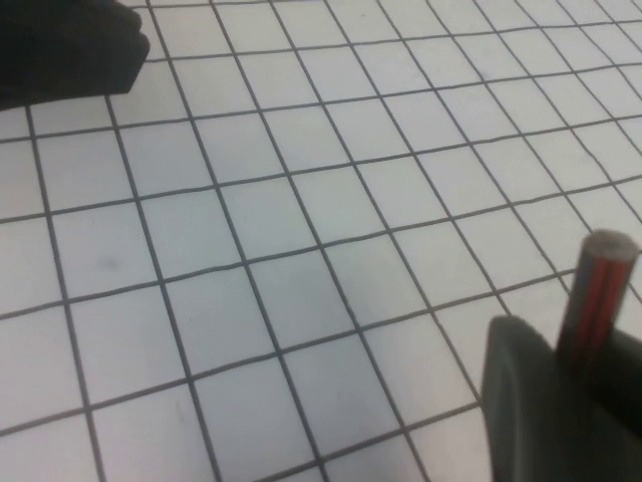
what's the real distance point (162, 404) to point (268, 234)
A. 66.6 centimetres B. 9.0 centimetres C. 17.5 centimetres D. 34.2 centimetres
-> B. 9.0 centimetres
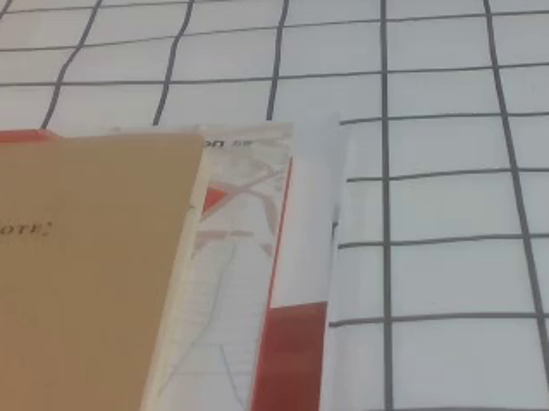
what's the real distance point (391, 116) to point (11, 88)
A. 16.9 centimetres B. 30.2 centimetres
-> A. 16.9 centimetres
